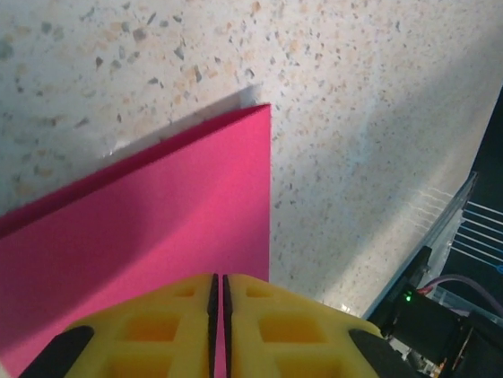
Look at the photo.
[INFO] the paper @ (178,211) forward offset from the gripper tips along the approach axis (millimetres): 18
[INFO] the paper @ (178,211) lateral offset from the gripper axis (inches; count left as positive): 0.5
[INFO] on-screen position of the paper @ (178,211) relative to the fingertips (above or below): above
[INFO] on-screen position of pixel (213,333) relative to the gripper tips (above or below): below
